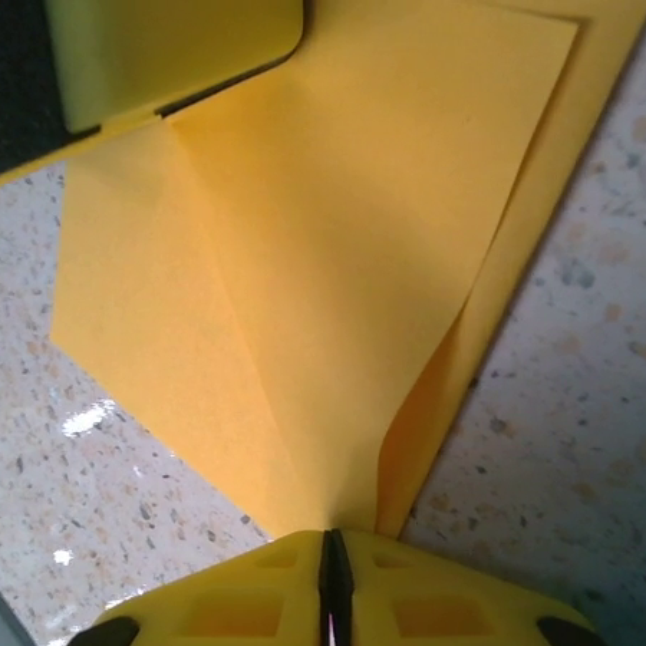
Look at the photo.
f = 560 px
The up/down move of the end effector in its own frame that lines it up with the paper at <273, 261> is 2 inches up.
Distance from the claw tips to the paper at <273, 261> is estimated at 2 inches.
